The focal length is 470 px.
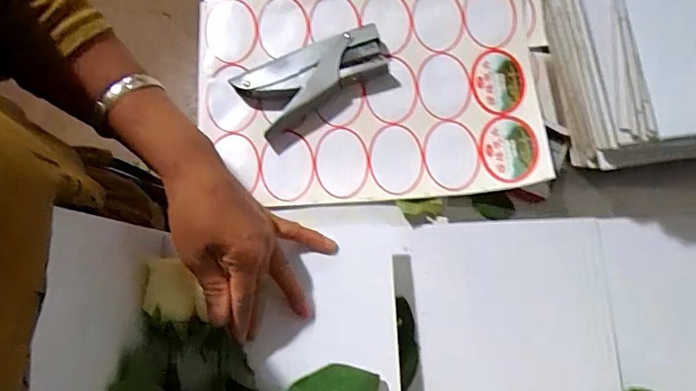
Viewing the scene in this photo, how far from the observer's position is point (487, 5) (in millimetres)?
489

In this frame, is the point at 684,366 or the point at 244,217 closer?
the point at 244,217

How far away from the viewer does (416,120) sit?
466 millimetres

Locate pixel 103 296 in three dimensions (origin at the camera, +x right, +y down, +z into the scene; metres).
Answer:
(-0.191, 0.079, 0.365)

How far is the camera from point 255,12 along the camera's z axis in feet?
1.629

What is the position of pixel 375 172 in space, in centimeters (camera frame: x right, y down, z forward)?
(2.7, -2.3, 45.8)

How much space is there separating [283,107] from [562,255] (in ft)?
0.984

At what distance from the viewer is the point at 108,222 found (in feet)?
1.216

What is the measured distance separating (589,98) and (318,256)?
0.908 ft

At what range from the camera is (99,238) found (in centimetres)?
36.7

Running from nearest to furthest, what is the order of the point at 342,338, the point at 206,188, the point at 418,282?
the point at 206,188 < the point at 342,338 < the point at 418,282

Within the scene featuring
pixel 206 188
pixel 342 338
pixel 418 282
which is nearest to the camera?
pixel 206 188

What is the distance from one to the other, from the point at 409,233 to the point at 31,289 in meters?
0.300

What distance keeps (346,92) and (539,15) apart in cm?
21.0

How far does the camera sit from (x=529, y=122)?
45.3 centimetres

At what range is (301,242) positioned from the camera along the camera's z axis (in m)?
0.397

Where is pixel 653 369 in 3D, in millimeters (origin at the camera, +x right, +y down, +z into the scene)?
(272, 156, 417)

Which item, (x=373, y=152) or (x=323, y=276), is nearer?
(x=323, y=276)

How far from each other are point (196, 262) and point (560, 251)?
0.318 metres

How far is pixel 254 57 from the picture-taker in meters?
0.476

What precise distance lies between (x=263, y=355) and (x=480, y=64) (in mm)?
344

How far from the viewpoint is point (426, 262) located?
1.438 ft
